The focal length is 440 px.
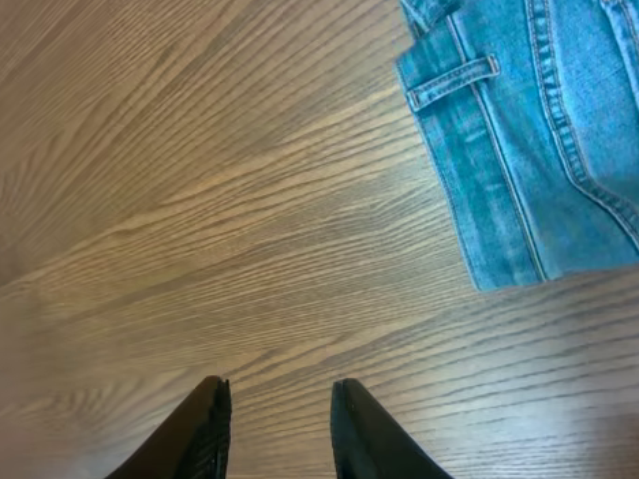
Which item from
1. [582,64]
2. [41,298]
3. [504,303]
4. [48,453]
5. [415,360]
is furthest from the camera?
[48,453]

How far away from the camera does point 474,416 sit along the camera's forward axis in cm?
33.6

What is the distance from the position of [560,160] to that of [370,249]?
13.6 cm

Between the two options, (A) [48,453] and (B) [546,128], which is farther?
(A) [48,453]

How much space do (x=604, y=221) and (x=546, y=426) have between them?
6.18 inches

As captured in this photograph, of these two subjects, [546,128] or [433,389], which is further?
[433,389]

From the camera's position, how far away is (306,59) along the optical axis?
0.33 meters

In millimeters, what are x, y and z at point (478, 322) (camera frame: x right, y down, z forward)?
(110, 58, 321)

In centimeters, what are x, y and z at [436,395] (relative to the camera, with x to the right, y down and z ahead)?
(8.8, 11.8, 34.5)

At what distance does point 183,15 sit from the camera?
365 millimetres

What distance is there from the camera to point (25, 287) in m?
0.54

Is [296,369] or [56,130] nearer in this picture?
[296,369]

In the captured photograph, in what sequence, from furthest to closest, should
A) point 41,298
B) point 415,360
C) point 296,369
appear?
point 41,298 > point 296,369 > point 415,360

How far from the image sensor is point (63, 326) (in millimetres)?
519

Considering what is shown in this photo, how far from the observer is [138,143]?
412 mm

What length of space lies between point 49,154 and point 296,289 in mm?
327

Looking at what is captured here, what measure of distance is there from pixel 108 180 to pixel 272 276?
20.7 cm

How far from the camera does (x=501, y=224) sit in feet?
0.85

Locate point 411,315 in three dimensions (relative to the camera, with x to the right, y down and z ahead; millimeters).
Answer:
(68, 57, 339)

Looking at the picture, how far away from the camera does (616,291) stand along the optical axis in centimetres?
28.4

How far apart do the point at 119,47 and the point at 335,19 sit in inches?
8.48

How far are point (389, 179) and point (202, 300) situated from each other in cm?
21.4

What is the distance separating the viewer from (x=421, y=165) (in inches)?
12.37
